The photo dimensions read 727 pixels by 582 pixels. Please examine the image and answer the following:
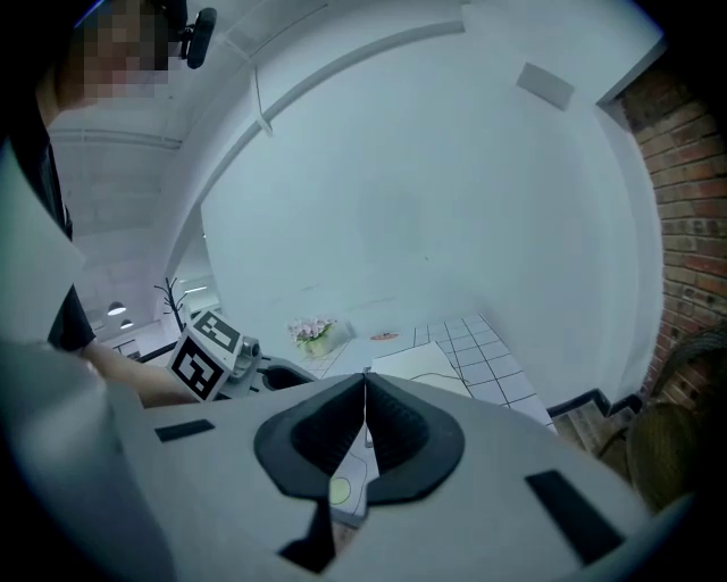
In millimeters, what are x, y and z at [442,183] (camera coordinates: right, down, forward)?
(288, -392, 544)

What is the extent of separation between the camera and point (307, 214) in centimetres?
76.2

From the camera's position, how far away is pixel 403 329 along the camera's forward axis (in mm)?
703

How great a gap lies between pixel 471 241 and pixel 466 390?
49.6 cm

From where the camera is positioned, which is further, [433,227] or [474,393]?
[433,227]

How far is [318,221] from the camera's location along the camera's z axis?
2.455ft

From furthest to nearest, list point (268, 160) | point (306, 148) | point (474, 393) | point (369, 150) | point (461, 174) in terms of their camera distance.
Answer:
1. point (268, 160)
2. point (306, 148)
3. point (369, 150)
4. point (461, 174)
5. point (474, 393)

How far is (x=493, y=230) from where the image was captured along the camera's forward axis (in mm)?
515

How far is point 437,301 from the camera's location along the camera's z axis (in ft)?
2.08

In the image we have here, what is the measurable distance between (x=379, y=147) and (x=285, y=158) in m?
0.53

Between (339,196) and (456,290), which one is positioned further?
(339,196)

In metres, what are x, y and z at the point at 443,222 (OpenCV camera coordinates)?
(0.290, -0.248, 0.575)

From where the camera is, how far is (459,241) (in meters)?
0.57

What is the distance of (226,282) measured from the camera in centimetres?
113.2

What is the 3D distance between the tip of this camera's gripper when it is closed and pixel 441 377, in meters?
0.35

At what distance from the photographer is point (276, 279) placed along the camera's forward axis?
91.2 cm

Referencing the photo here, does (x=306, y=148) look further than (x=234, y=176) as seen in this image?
No

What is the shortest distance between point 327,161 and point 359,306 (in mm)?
684

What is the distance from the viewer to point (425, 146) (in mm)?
528

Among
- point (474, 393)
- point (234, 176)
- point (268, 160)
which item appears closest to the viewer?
point (474, 393)

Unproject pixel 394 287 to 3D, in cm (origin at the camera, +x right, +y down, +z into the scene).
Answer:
(12.2, -1.0, 68.8)

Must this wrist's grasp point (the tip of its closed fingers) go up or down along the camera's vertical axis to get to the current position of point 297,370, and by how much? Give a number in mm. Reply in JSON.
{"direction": "down", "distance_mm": 71}

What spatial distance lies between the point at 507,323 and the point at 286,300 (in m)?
1.06

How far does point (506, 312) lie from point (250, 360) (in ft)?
2.54

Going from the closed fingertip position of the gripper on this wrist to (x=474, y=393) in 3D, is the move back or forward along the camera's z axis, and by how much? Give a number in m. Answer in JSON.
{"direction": "forward", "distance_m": 0.170}

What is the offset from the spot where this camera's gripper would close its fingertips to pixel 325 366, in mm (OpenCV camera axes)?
(-138, 232, 489)

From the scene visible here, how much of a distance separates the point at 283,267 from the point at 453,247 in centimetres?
82.7
